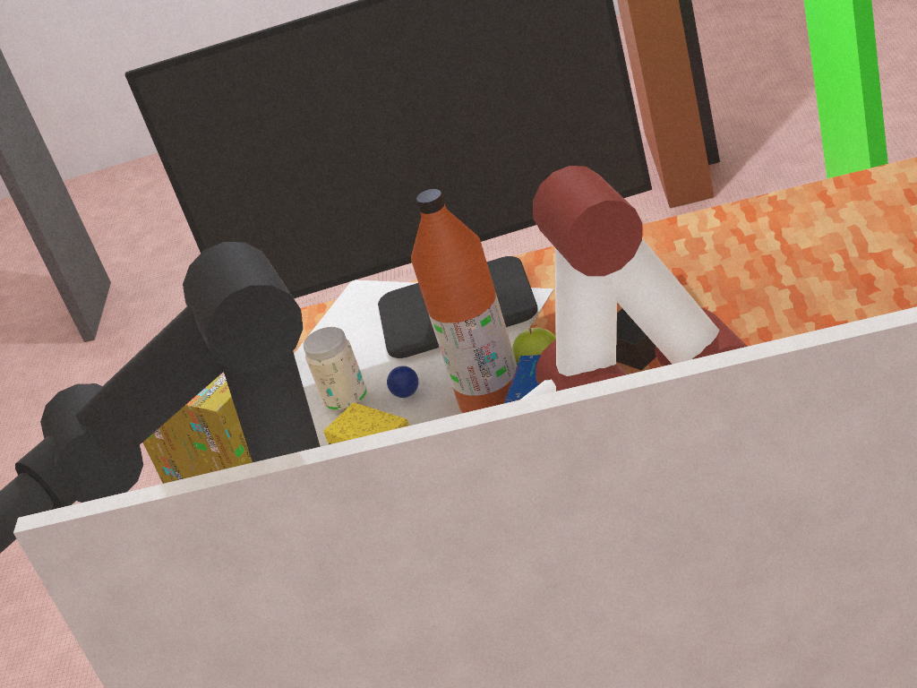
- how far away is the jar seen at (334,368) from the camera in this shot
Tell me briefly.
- The camera is 1.92 m from the jar seen at (334,368).
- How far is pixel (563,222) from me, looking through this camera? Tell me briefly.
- Around 1.37 m.
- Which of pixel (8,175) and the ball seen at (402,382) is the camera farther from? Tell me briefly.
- Looks like pixel (8,175).
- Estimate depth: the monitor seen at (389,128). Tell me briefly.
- Estimated at 1.92 m.
